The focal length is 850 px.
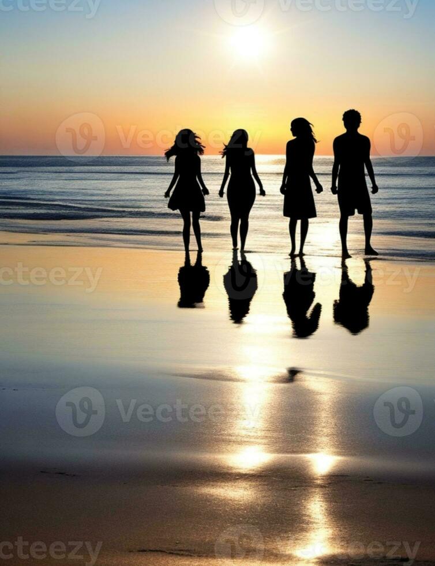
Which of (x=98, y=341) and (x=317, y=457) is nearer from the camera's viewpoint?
(x=317, y=457)

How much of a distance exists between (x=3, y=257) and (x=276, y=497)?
9.89 m

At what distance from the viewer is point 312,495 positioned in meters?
3.69

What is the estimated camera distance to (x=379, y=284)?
10.2m

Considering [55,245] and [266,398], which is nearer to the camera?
[266,398]

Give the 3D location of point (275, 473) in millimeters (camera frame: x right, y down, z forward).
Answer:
(268, 881, 3941)

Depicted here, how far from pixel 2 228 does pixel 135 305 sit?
34.2 feet

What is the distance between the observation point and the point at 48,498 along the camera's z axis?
3.66 m

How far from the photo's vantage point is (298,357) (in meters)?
6.34

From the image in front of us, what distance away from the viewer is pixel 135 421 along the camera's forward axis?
473 cm

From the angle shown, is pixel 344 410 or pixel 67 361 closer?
pixel 344 410

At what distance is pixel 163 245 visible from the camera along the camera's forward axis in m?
15.1

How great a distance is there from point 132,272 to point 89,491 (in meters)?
7.45

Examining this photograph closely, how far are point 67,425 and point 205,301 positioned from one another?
4.45 meters

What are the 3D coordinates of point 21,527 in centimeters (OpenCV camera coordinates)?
(-78, 96, 337)

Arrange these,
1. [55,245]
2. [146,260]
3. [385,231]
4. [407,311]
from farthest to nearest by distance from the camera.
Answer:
[385,231] > [55,245] > [146,260] > [407,311]

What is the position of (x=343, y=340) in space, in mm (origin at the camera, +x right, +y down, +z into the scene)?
(1036, 472, 7012)

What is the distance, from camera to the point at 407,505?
3.61 metres

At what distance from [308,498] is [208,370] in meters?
2.33

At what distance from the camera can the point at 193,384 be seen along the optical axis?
5.52m

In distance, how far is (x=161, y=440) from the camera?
443 centimetres

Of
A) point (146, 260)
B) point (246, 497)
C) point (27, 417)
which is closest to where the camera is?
point (246, 497)

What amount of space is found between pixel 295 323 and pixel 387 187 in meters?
37.3
